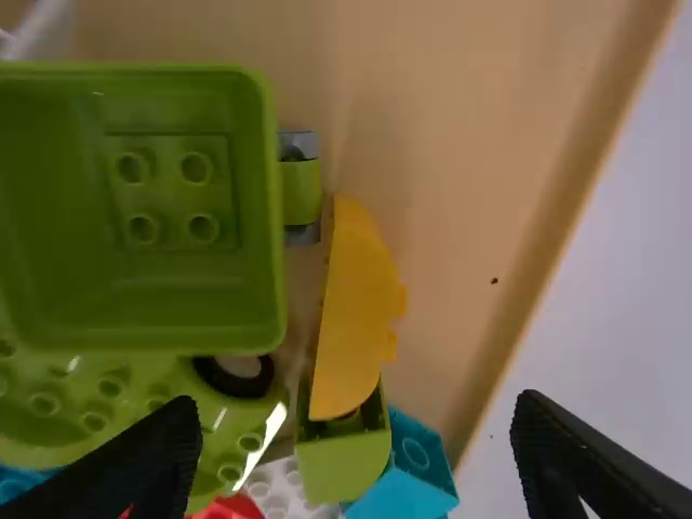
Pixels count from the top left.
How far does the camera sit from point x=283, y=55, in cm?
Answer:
12.1 centimeters.
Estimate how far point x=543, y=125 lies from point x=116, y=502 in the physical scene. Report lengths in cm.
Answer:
14.1 centimeters.
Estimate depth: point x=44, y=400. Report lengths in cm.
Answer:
13.3 centimeters.
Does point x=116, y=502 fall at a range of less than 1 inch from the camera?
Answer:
Nope.
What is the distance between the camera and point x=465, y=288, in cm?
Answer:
15.2 centimeters.
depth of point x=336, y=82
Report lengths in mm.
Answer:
124 millimeters.
